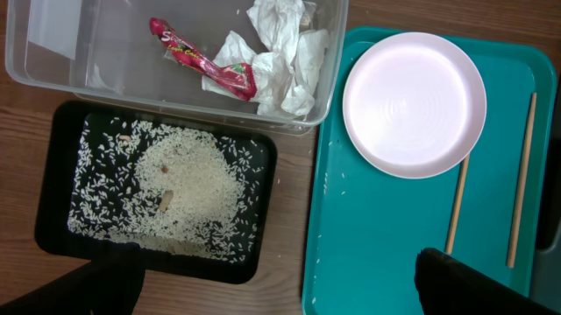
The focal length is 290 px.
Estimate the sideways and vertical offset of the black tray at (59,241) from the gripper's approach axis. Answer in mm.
To center the black tray at (59,241) on the tool axis, the gripper moves 292 mm left and 190 mm down.

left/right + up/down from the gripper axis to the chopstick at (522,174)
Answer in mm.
The sideways and vertical offset from the gripper's axis to the chopstick at (522,174) is 331 mm right and 118 mm down.

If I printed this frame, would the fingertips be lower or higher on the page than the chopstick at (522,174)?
The fingertips are lower in the frame.

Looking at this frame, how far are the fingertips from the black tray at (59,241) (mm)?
Measured from the fingertips, the black tray at (59,241) is 408 mm away.

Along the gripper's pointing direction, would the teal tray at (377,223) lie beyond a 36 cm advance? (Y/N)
N

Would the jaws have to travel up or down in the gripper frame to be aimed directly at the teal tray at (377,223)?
In the gripper's frame, pointing straight at the teal tray at (377,223) requires the gripper to move down.

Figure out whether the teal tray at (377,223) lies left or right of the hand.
In the photo, the teal tray at (377,223) is found to the right of the gripper.

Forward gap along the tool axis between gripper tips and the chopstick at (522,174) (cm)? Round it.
Depth-wise, along the approach, the chopstick at (522,174) lies in front of the fingers by 27 cm.

